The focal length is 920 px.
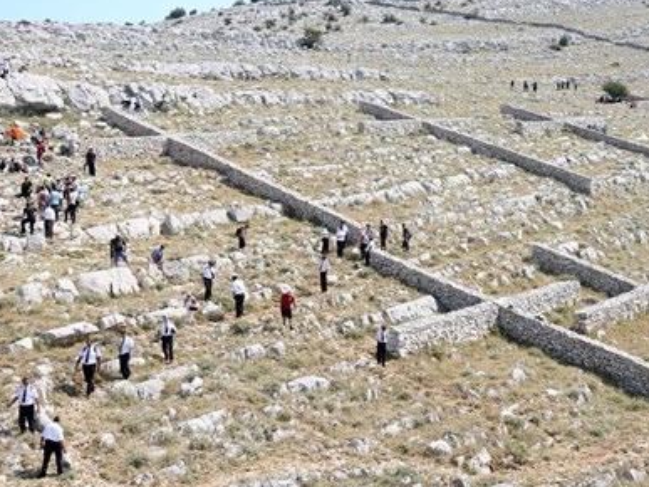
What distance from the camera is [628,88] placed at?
71.4m

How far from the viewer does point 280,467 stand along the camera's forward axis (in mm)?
18084

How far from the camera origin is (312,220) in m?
33.1

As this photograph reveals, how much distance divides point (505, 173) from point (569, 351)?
60.7 ft

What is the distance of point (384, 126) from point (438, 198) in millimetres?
11028

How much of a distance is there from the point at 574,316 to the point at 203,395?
12668 millimetres

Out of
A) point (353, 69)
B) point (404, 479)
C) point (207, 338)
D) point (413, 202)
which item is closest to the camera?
point (404, 479)

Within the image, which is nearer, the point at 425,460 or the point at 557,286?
the point at 425,460

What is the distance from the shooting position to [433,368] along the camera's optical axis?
23853 mm

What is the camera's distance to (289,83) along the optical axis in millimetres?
56748

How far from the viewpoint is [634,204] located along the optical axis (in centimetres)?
4108

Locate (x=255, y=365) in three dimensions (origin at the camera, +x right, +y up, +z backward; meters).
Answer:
(-1.63, -2.91, -22.46)

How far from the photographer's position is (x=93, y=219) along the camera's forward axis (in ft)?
101

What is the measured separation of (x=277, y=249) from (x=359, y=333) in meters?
5.99

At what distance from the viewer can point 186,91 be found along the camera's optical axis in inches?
1879

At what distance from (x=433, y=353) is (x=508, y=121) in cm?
3071

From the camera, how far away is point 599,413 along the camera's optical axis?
2204 centimetres

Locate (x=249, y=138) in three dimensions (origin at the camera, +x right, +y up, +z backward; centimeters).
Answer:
(-344, 483, -4262)

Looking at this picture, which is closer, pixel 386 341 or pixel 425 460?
pixel 425 460

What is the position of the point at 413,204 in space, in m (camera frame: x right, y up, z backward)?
(3.56, 1.58, -36.71)

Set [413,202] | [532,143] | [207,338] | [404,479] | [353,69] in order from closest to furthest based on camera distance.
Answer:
[404,479], [207,338], [413,202], [532,143], [353,69]

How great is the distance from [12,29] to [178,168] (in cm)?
2935

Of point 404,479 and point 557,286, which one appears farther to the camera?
point 557,286
